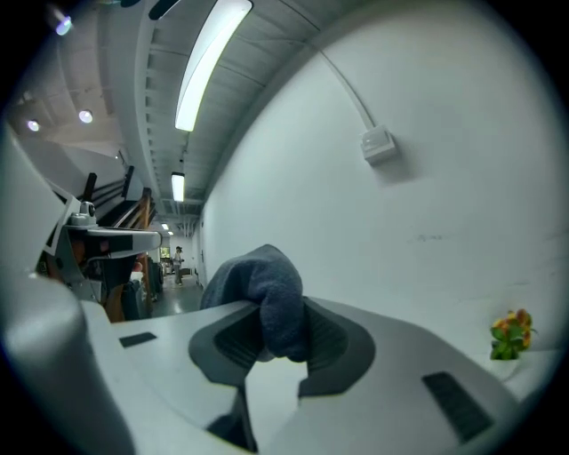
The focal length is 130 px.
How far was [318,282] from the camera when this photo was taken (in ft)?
1.568

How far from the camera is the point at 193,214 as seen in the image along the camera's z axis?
3.641 m

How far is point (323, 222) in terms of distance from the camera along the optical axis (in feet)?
1.555

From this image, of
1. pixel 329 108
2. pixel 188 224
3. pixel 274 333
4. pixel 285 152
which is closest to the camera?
pixel 274 333

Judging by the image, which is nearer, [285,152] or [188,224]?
[285,152]

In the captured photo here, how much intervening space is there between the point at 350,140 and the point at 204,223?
323.8cm

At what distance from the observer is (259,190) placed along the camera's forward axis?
2.758 feet

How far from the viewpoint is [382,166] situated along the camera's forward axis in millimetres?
314

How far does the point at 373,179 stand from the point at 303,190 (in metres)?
0.278

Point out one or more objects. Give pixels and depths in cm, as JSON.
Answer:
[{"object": "bunched dark blue-grey cloth", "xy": [260, 286], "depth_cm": 8.6}]

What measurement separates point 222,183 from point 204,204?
179.1cm

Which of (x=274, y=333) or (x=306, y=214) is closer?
(x=274, y=333)

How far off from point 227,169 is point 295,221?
137.9 cm

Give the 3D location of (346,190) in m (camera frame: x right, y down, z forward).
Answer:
(0.190, -0.128, 0.405)

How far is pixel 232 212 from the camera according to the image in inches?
48.42

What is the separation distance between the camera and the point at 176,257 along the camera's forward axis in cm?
386.7

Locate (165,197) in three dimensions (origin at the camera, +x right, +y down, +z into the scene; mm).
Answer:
(-3022, -810, 2627)

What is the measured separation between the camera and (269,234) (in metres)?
0.729
